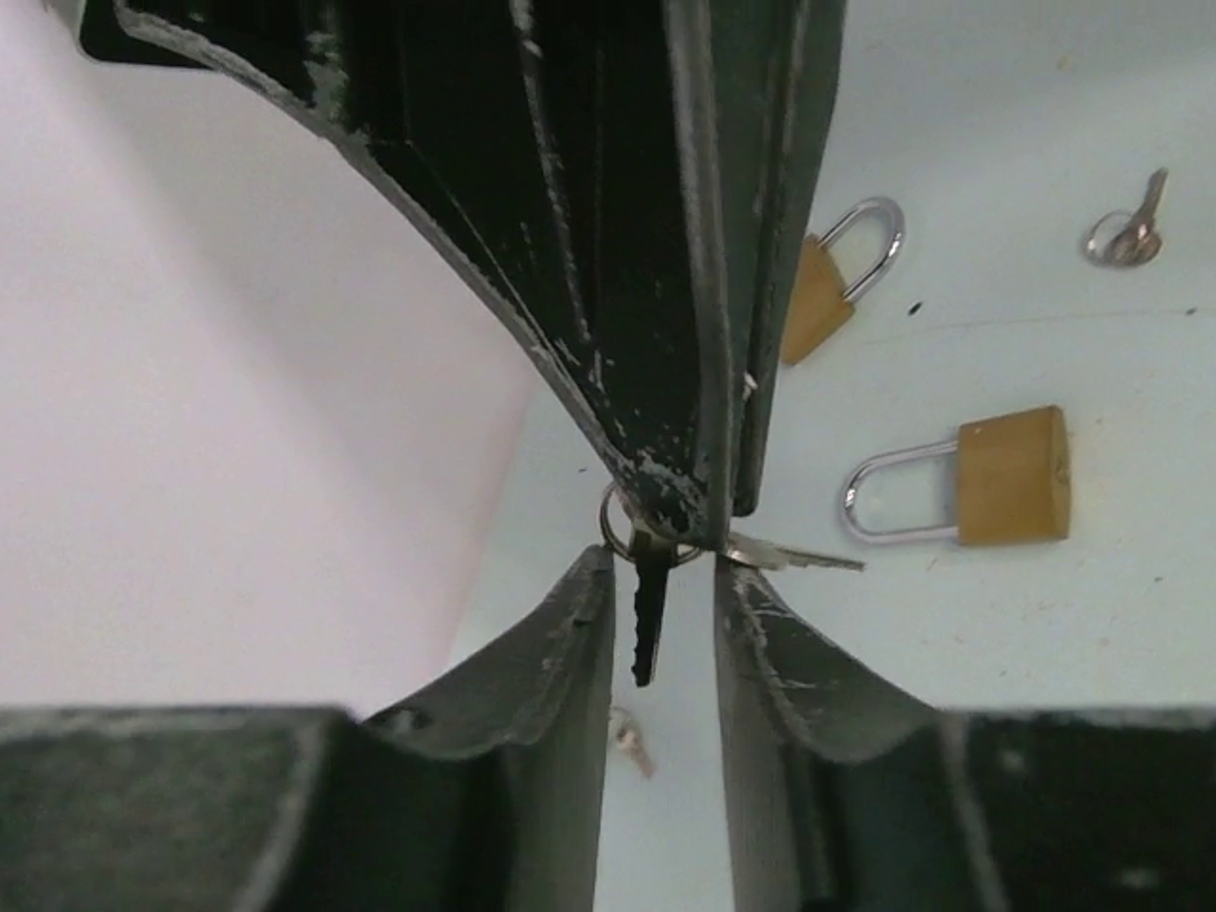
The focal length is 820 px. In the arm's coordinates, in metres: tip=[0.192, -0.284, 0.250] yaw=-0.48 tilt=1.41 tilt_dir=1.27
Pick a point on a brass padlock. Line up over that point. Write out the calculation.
Brass padlock: pixel (1011, 447)
Going straight down, the gripper lands at: (1180, 701)
Error right in the picture ≈ -0.033 m
Error up in the picture ≈ 0.109 m
Picture right, in the arm's axes = (cos(yaw), sin(yaw)) = (cos(-0.48), sin(-0.48)) = (0.887, -0.462)
Picture up, in the arm's axes = (-sin(yaw), cos(yaw)) = (0.462, 0.887)
Move = error right · picture right + error up · picture up = -0.033 · (0.887, -0.462) + 0.109 · (0.462, 0.887) = (0.021, 0.112) m
Goal = tip + move = (0.192, -0.284) + (0.021, 0.112) = (0.213, -0.172) m
Distance to move = √(0.021² + 0.112²) = 0.114 m
Lined up already (within 0.02 m)? 0.114 ≥ 0.02, so no
